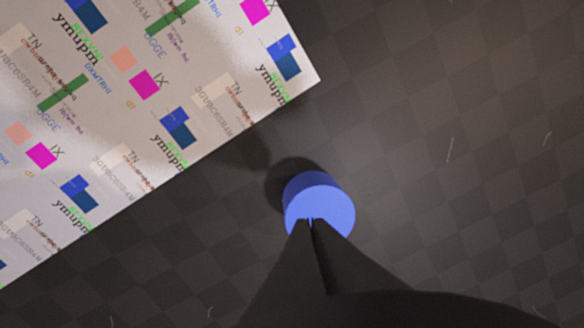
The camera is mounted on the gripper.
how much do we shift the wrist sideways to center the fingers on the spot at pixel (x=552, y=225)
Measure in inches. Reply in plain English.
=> The left/right displacement of the spot at pixel (x=552, y=225) relative to the tool tip is 7.8 in to the right.
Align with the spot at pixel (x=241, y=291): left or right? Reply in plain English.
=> Relative to my fingers, the spot at pixel (x=241, y=291) is on my left.
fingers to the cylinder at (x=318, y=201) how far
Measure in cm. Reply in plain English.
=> The distance separating the cylinder at (x=318, y=201) from the fingertips is 2.8 cm.
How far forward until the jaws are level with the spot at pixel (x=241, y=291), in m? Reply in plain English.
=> The axial distance from the jaws to the spot at pixel (x=241, y=291) is 0.057 m.
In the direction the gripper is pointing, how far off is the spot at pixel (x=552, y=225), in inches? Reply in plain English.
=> The axial distance from the jaws to the spot at pixel (x=552, y=225) is 2.7 in.
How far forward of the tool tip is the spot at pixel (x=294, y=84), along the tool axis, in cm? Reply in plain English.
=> Depth-wise, along the approach, the spot at pixel (x=294, y=84) lies in front of the fingers by 5.2 cm.
